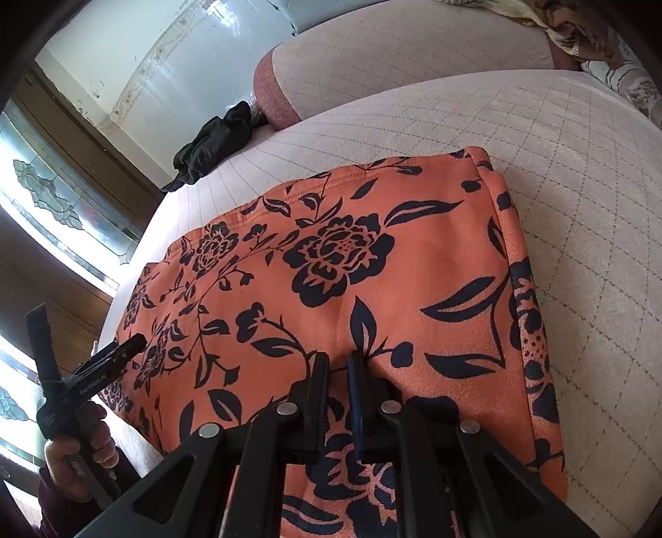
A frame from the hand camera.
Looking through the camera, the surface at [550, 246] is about 117 mm away.
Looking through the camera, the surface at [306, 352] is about 131 mm away.
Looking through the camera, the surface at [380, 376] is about 107 mm away.
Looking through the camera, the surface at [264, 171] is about 371 mm away.
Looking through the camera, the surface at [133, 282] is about 464 mm away.
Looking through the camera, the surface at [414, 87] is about 330 mm away.
